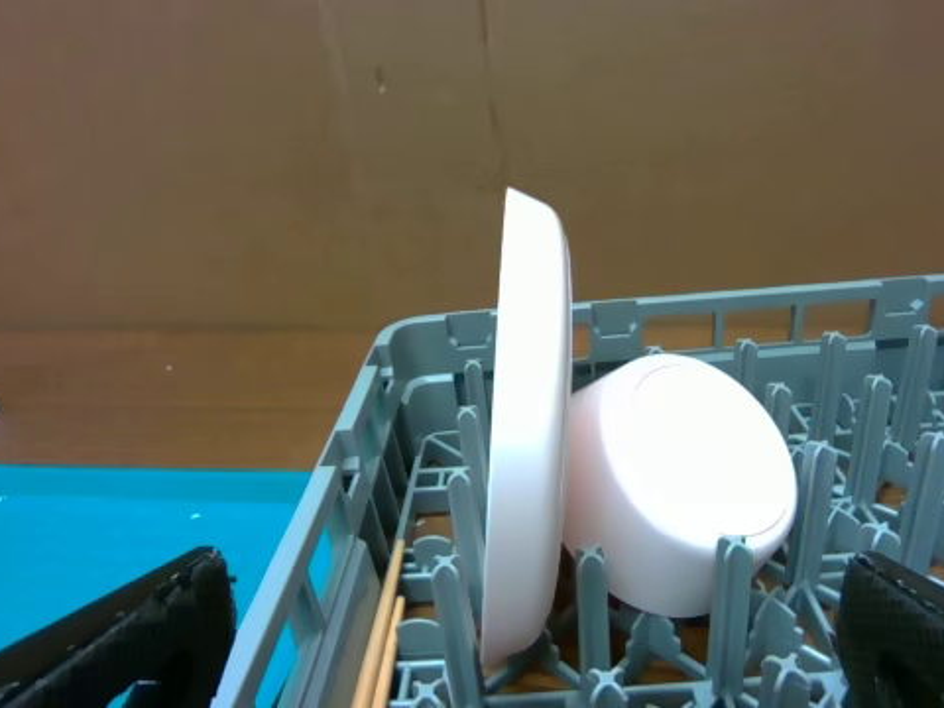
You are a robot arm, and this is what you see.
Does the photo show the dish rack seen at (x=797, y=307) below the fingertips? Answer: no
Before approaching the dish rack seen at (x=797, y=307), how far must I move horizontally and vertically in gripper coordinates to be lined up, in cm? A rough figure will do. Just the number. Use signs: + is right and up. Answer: +16, -7
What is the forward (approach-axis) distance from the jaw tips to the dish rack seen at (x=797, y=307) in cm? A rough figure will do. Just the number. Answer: 30
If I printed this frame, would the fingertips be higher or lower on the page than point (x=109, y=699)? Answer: higher
